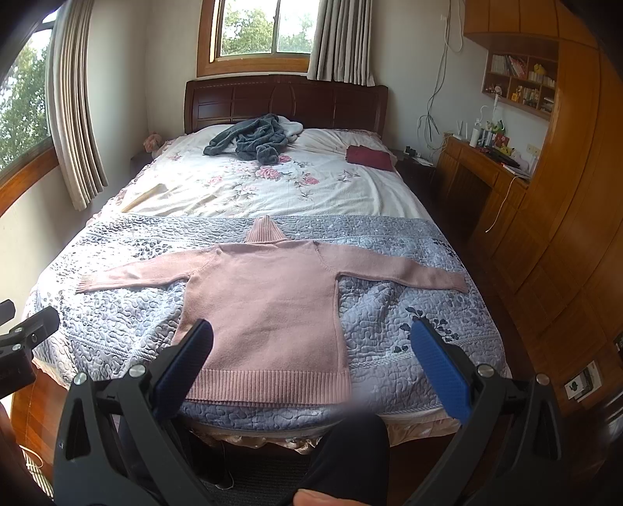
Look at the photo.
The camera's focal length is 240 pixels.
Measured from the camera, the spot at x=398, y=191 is 48.5 in away.
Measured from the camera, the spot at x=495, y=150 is 63.1 in away.
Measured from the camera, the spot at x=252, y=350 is 20.5 in away.
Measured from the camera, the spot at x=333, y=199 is 43.5 in away.
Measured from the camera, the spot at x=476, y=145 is 65.3 in away.
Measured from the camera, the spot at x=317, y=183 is 47.9 in away.
